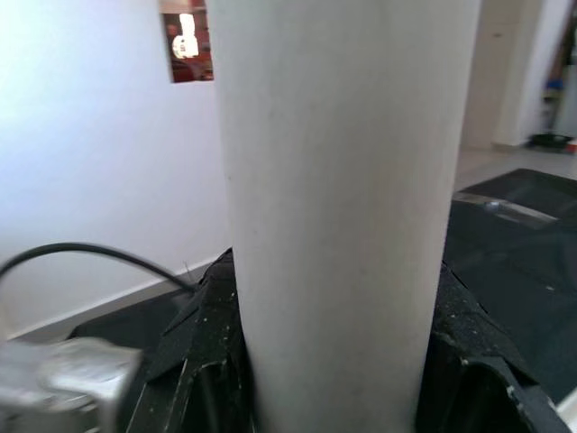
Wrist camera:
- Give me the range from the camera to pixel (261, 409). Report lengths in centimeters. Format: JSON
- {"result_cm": 6.5}
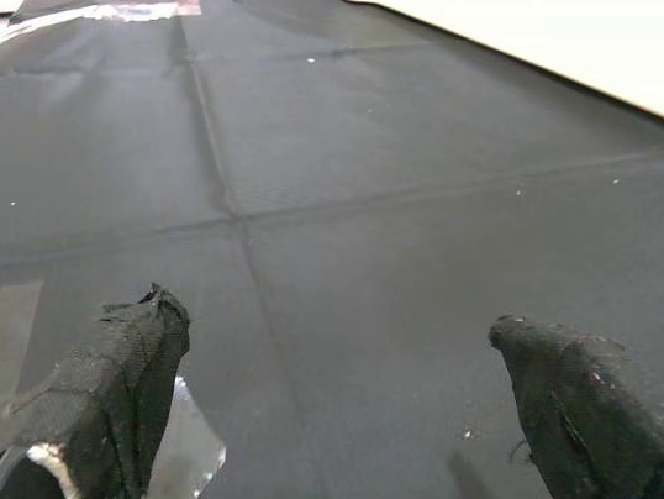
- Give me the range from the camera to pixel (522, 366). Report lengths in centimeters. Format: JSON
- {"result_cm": 9.5}
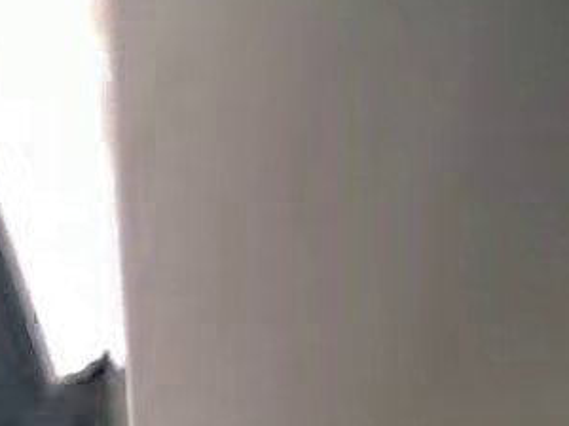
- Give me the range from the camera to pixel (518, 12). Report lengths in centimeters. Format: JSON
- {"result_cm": 4.6}
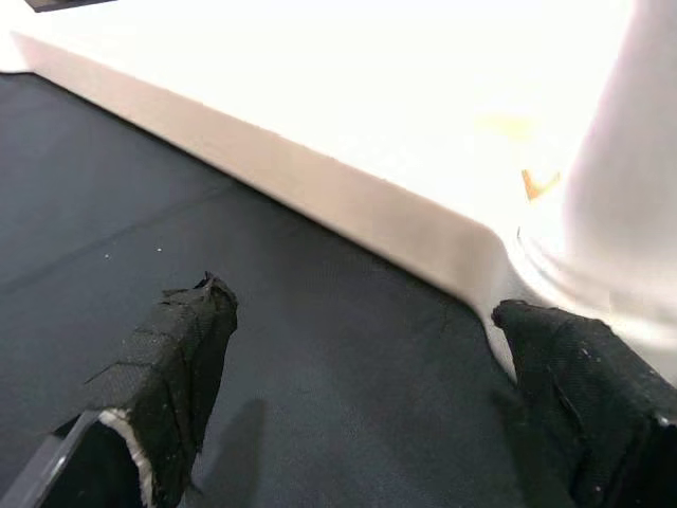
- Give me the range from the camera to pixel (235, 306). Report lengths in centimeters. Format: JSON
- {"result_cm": 10.5}
